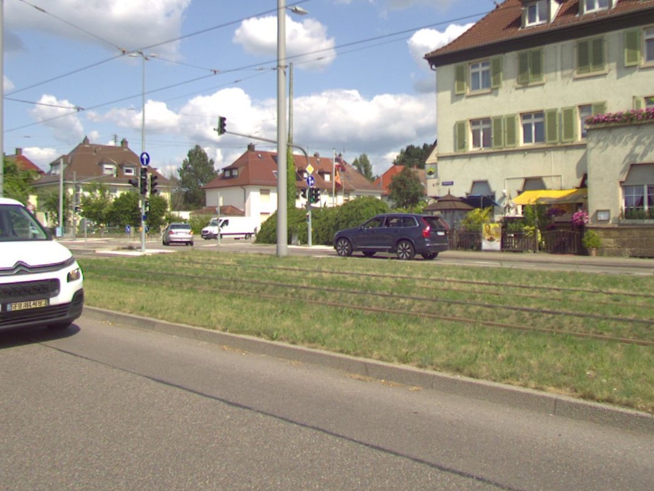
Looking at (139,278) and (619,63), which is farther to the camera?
(619,63)

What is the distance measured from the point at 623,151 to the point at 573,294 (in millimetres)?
14503

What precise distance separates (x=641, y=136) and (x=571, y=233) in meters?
6.27

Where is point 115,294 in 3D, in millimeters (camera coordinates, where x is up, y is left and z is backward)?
(-788, 3520, -9970)

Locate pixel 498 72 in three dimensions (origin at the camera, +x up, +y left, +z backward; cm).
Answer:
(865, -878, -3023)

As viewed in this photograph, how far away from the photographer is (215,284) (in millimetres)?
12209

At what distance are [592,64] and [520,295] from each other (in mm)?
21565

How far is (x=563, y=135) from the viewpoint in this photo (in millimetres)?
28258

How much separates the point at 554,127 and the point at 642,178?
6.88 m

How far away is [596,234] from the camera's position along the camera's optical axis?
23.2 m

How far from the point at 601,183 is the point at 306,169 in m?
14.8

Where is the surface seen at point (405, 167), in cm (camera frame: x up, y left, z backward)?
(833, -851, -6482)

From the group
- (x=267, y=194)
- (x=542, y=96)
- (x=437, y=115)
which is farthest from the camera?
(x=267, y=194)

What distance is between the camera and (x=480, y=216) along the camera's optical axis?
27095 millimetres

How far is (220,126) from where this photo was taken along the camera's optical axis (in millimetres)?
27999

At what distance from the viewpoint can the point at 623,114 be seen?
22.4m

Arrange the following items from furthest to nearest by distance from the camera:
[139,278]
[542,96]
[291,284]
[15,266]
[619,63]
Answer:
[542,96]
[619,63]
[139,278]
[291,284]
[15,266]

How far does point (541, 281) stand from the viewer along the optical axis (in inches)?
492

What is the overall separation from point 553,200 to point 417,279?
16078 millimetres

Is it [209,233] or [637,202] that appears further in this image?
[209,233]

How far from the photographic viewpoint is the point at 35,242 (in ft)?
26.3

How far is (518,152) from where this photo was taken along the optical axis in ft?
97.8

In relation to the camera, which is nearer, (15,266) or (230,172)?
(15,266)
